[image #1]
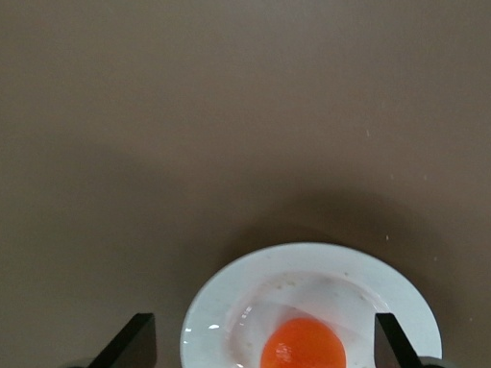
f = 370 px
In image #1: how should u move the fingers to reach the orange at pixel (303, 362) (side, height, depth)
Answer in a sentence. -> The gripper-frame move from the fingertips to the orange at pixel (303, 362) is 0.8 inches to the right, 3.8 inches down and 5.1 inches forward.
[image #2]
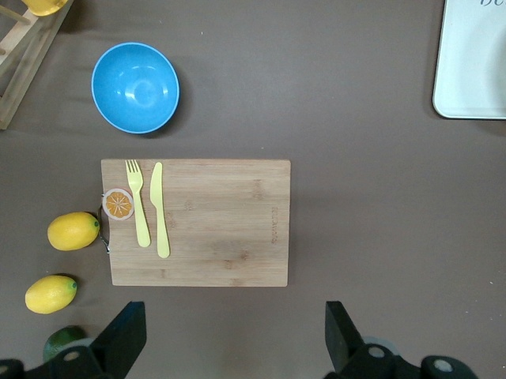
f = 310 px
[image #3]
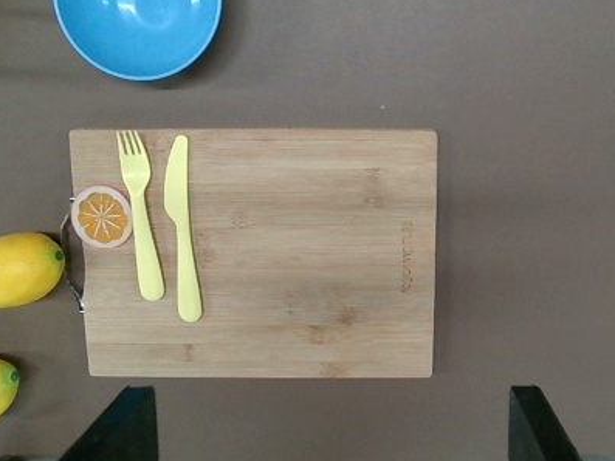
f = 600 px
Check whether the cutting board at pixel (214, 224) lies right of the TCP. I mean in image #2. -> No.
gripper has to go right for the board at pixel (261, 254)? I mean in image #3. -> No.
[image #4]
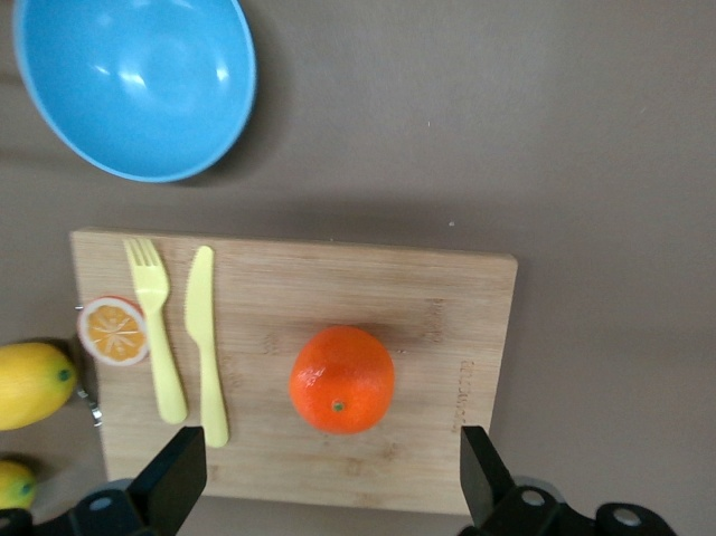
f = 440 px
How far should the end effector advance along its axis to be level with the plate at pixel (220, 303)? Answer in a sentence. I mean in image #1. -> Along where the gripper points, the separation between its tips and the plate at pixel (220, 303) is 6.0 inches.
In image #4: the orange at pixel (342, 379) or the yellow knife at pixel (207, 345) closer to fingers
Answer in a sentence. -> When the orange at pixel (342, 379) and the yellow knife at pixel (207, 345) are compared by distance to the fingertips, the closer is the orange.
